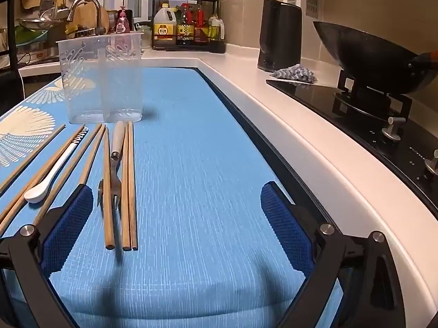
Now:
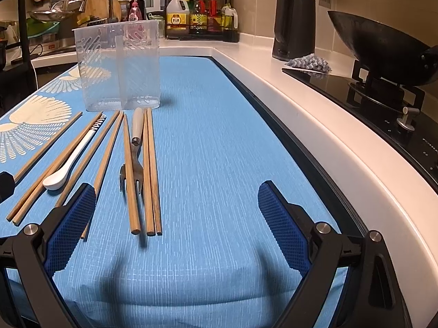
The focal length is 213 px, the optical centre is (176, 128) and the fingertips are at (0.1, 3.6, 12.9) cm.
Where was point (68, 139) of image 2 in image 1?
[50, 151]
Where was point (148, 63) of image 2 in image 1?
[130, 75]
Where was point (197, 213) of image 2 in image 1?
[173, 227]
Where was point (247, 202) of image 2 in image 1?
[223, 216]
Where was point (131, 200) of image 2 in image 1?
[107, 215]
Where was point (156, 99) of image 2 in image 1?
[138, 112]
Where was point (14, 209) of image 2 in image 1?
out of view
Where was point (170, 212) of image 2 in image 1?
[146, 227]
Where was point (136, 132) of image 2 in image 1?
[116, 145]
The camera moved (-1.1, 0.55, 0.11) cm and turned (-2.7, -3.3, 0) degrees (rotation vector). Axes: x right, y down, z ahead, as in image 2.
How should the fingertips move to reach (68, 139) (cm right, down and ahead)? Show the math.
Same point in image 1: (50, 151)
Lens distortion: too large to triangulate
Depth ≈ 28.2 cm
Right of the camera ≈ -15.7 cm
Down from the camera ≈ 1.6 cm
From the fingertips = (right, down, depth) − fingertips = (-15.7, 1.6, 28.2) − (0.1, 3.6, 12.9) = (-15.8, -2.0, 15.3) cm
Between the fingers? no
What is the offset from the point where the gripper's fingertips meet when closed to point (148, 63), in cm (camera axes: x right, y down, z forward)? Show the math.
Same point in image 1: (130, 75)
Lens distortion: small
Without the rotation = (130, 75) rotated by (2.7, 3.3, 0) degrees = (142, 65)
Parallax in x = 142 − 148 = -6 px, too small to triangulate
Depth ≈ 34.4 cm
Right of the camera ≈ -4.7 cm
Down from the camera ≈ -10.9 cm
From the fingertips = (right, down, depth) − fingertips = (-4.7, -10.9, 34.4) − (0.1, 3.6, 12.9) = (-4.8, -14.5, 21.5) cm
Between the fingers? no
